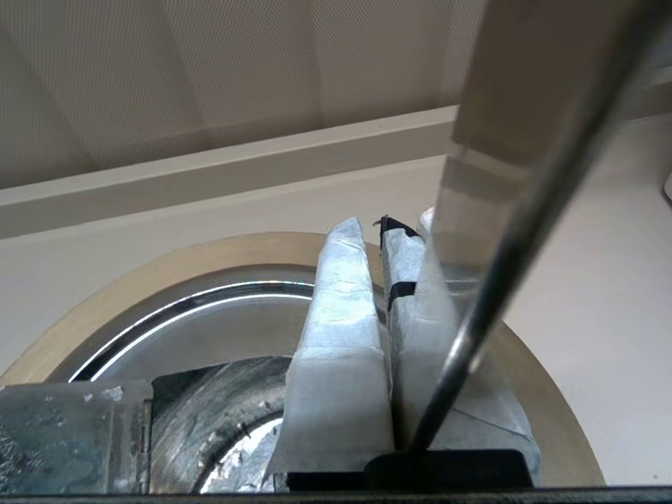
Q1. Tell me the distance from the viewpoint to the spot at pixel 560,334. (Unit: centimetres) Use a full sentence.
A1. The camera's distance to the spot at pixel 560,334 comes out to 24.2 cm.

Q2. Depth of the spot at pixel 646,391 from the viewer, in centimetres? Use a full sentence.
A2. The estimated depth of the spot at pixel 646,391 from the camera is 22.4 cm.

Q3. How far away does the spot at pixel 231,135 sit from the point where this was shot, in centimetres? Use a full sentence.
A3. The spot at pixel 231,135 is at a depth of 30.6 cm.

Q4. Give the depth of the spot at pixel 104,215 relative to the camera. (Unit: centimetres) Use a full sentence.
A4. The estimated depth of the spot at pixel 104,215 from the camera is 28.7 cm.

Q5. The spot at pixel 560,334 and the spot at pixel 18,76: distance, in centimetres? Use a full sentence.
A5. The distance of the spot at pixel 560,334 from the spot at pixel 18,76 is about 32.1 cm.

Q6. Please compute the straight-line distance between the spot at pixel 104,215 and the spot at pixel 12,285. (Unit: centimetres) Use a full sentence.
A6. Taking depth into account, the spot at pixel 104,215 and the spot at pixel 12,285 are 6.5 cm apart.

